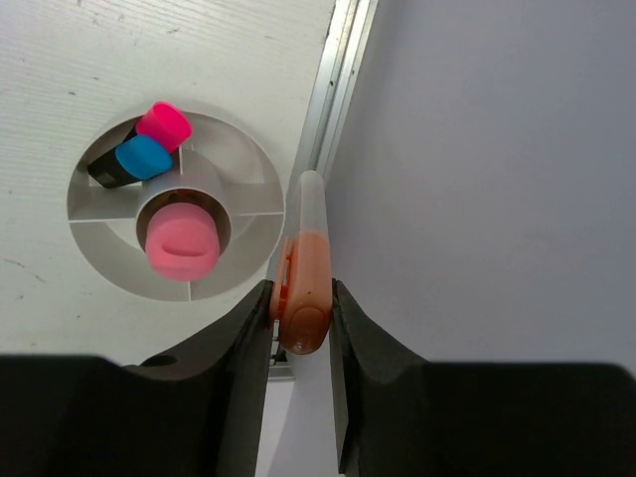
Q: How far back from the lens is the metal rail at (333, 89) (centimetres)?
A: approximately 38.9 cm
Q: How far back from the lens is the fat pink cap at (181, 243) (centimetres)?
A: approximately 22.1 cm
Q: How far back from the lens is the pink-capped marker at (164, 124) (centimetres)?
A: approximately 23.1 cm
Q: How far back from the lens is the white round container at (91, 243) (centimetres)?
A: approximately 28.3 cm
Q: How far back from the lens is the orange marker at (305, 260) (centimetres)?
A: approximately 13.8 cm
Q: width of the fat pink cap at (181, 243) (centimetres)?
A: approximately 4.1 cm
